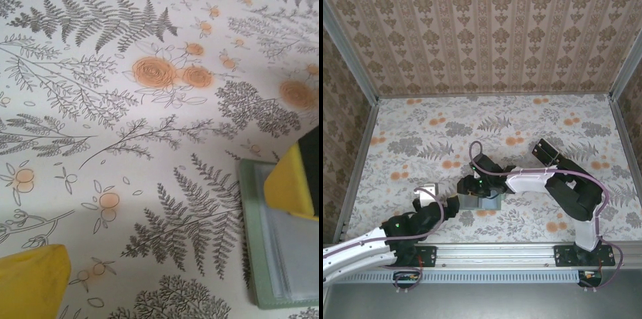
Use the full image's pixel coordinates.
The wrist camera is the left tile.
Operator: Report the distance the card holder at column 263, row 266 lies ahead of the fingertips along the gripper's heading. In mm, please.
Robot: 53
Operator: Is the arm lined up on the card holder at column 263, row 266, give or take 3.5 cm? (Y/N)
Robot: N
